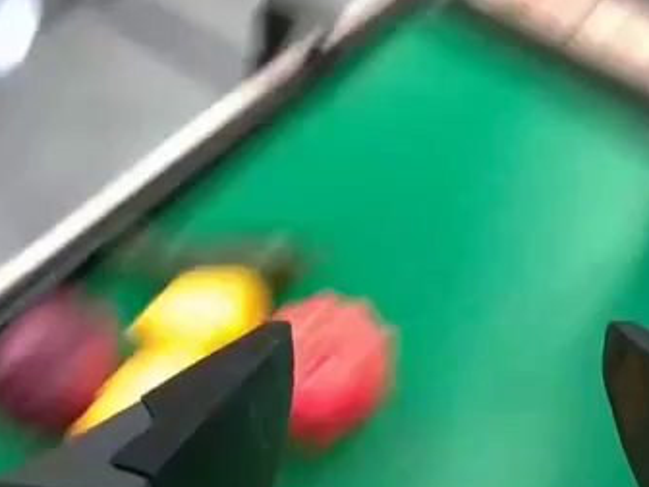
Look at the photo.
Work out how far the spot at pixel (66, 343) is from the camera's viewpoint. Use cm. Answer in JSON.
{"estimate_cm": 34.3}
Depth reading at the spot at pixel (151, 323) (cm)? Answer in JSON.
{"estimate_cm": 37.7}
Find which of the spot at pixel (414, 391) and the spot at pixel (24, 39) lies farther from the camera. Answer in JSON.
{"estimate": "spot at pixel (24, 39)"}
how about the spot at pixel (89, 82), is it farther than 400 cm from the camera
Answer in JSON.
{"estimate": false}
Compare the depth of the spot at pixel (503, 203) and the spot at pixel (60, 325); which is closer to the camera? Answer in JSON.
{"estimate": "spot at pixel (60, 325)"}
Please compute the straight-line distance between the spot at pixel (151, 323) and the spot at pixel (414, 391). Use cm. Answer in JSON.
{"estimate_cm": 16.7}
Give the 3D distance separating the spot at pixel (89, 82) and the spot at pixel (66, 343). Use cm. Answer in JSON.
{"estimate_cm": 159.0}
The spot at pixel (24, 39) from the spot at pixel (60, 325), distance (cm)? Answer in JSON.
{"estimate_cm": 175.9}
